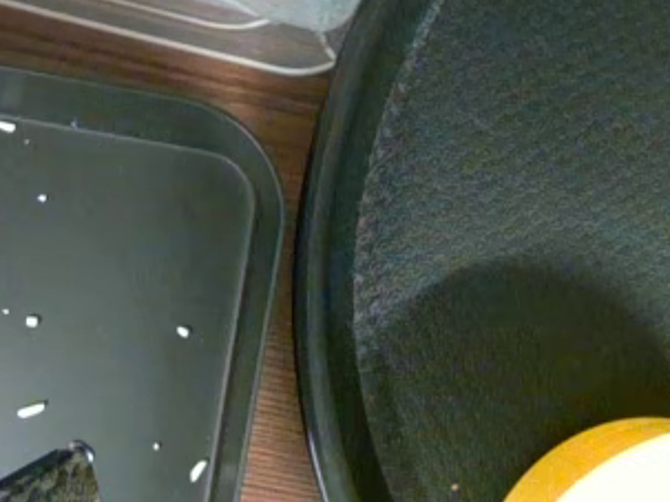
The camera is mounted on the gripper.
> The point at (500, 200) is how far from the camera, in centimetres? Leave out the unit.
20.6
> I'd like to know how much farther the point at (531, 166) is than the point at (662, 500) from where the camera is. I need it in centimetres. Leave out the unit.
4.4
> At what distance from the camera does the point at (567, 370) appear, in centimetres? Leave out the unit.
21.0
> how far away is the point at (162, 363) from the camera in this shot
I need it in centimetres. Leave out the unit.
20.7
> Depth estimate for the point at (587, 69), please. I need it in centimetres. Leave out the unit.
20.3
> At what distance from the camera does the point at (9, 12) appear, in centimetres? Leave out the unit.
19.9
